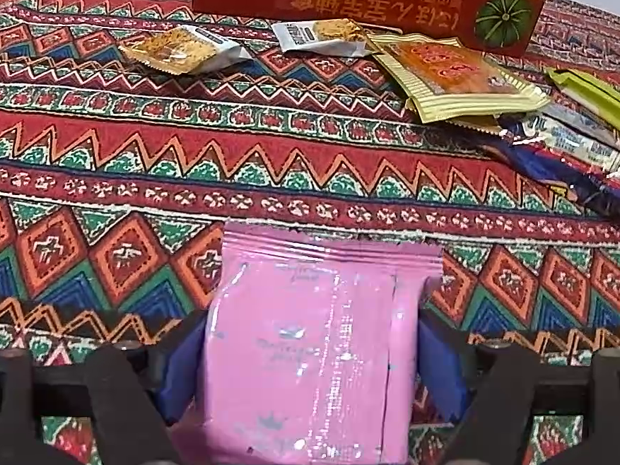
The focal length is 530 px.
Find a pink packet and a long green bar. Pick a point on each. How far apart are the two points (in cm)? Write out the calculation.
Pink packet: at (316, 350), depth: about 13.2 cm
Long green bar: at (616, 109), depth: about 41.6 cm
Difference across the image: about 29.4 cm
Depth difference = 41.6 - 13.2 = 28.4 cm
Distance = sqrt(difference across the image^2 + depth difference^2) = sqrt(29.4^2 + 28.4^2) = 40.9 cm
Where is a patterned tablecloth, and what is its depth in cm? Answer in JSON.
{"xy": [36, 157], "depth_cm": 25.6}
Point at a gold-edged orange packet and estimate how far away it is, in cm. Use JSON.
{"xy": [459, 78], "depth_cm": 34.6}
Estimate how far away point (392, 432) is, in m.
0.12
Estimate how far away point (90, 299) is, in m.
0.20
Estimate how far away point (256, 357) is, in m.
0.13
